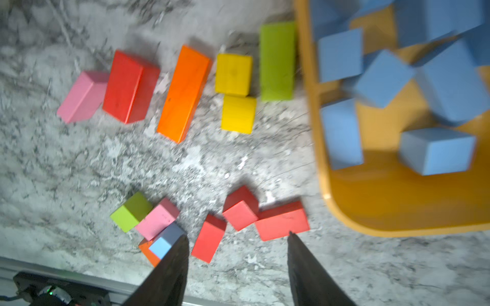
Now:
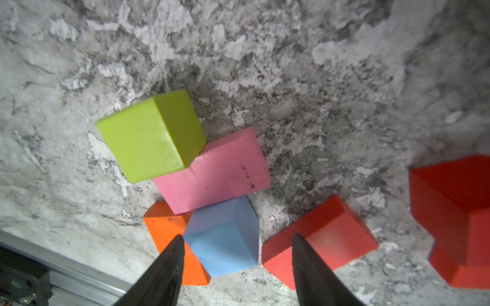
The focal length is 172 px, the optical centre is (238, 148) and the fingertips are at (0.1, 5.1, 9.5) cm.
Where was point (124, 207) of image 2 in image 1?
[132, 244]
